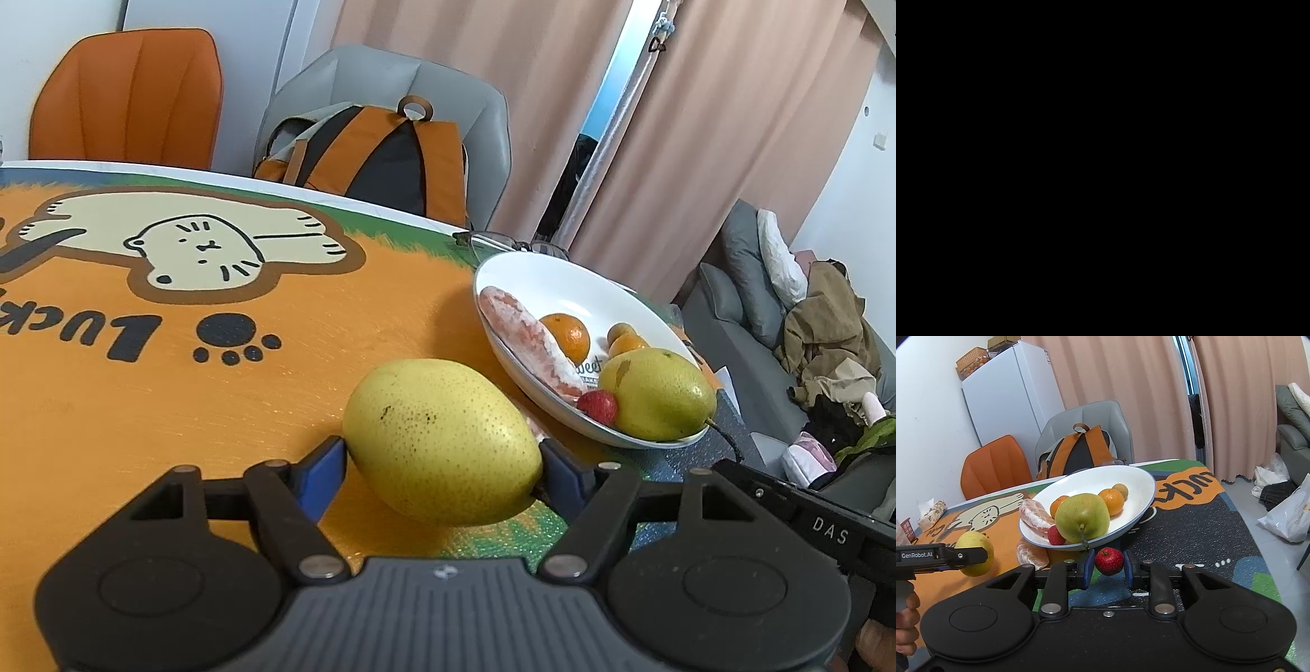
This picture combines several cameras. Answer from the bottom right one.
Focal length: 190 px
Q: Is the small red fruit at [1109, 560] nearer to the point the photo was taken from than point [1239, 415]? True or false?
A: true
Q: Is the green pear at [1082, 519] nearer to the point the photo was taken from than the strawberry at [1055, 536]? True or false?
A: true
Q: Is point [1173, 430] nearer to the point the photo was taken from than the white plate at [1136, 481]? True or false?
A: false
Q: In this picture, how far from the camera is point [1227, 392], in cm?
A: 107.0 cm
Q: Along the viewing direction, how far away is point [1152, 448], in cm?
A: 144.9 cm
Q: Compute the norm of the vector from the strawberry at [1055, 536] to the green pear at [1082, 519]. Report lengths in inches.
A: 2.4 in
